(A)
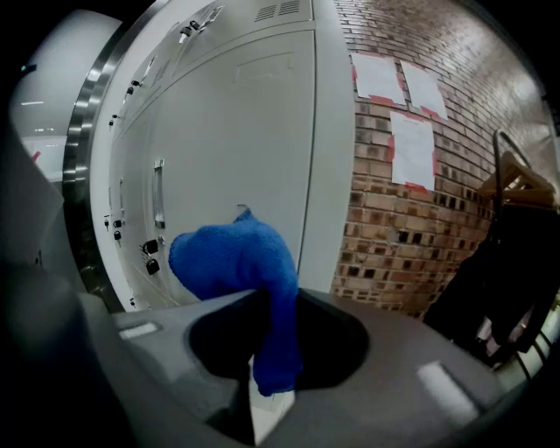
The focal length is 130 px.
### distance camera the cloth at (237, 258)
3.8 inches.

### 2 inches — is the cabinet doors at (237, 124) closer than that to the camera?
No.

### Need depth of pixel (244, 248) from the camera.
3.8 inches.

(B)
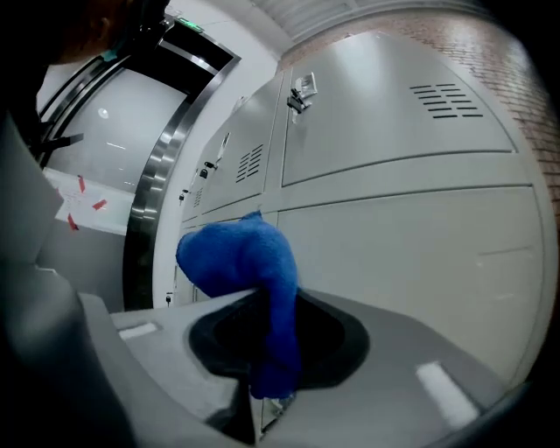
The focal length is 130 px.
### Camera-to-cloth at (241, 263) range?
3.9 inches.

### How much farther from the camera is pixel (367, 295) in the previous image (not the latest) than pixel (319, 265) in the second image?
15.5 inches.

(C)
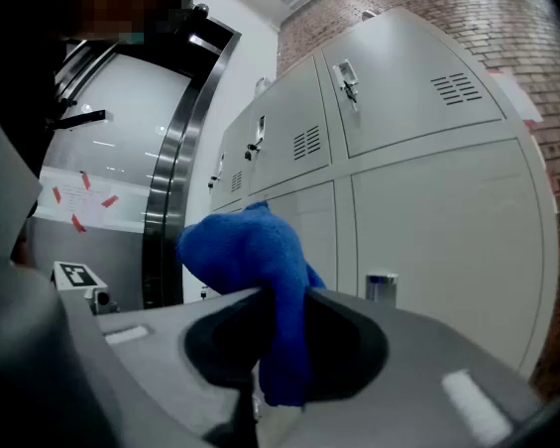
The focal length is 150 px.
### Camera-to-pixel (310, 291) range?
3.9 inches.

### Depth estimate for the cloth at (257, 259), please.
4.0 inches.

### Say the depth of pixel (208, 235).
4.1 inches.

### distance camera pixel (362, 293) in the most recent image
7.4 inches.

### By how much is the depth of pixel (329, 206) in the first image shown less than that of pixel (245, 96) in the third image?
26.6 inches.

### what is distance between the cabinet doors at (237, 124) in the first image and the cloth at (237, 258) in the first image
5.0 inches.

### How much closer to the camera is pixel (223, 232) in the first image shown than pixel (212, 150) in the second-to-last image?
13.9 inches.

